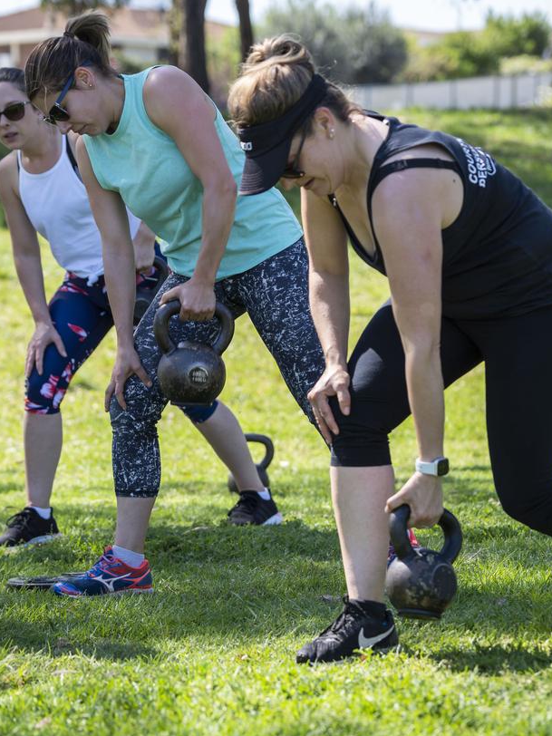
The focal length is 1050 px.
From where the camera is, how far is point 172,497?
6.91 meters

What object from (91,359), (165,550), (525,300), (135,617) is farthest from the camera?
(91,359)

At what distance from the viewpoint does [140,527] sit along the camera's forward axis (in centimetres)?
419

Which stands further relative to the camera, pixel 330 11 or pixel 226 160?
pixel 330 11

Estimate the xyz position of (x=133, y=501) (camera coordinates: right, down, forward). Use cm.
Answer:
(-56, 53, 417)

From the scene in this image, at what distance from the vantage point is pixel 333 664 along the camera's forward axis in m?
3.08

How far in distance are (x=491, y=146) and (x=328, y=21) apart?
24.5m

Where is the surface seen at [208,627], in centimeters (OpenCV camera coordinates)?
(-24, 91, 371)

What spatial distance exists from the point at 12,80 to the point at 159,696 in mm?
3358

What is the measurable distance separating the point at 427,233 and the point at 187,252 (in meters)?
1.64

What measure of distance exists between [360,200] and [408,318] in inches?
17.4

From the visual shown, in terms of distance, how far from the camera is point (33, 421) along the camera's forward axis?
5.32 metres

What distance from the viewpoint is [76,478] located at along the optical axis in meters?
8.19

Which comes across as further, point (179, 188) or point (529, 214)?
point (179, 188)

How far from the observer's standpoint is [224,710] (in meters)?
2.73

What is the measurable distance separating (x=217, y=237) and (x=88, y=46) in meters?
0.88

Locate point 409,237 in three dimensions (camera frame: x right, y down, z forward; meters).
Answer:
(0.35, -0.34, 2.78)

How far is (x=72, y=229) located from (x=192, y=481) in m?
2.87

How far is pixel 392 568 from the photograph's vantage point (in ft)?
9.97

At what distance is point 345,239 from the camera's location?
343cm

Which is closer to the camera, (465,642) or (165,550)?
(465,642)

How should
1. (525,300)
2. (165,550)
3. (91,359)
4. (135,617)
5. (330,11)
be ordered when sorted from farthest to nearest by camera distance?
(330,11) → (91,359) → (165,550) → (135,617) → (525,300)

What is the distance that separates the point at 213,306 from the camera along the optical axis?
156 inches
